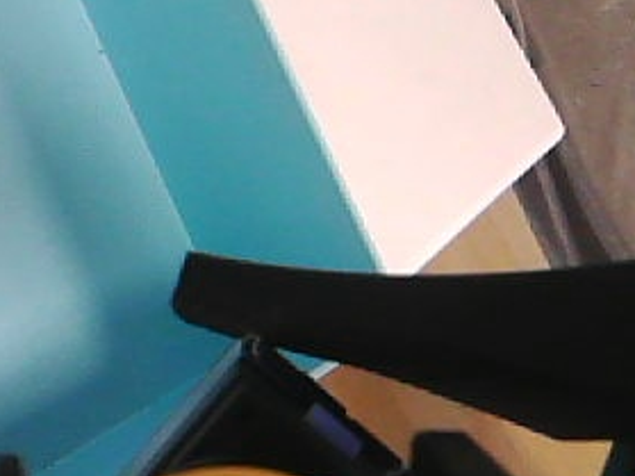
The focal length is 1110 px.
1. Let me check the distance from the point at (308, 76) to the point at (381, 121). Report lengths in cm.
5.8 centimetres
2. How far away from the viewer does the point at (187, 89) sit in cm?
53.5 centimetres
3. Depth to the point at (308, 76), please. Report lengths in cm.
65.6 centimetres
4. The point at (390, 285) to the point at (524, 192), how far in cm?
68.8 centimetres
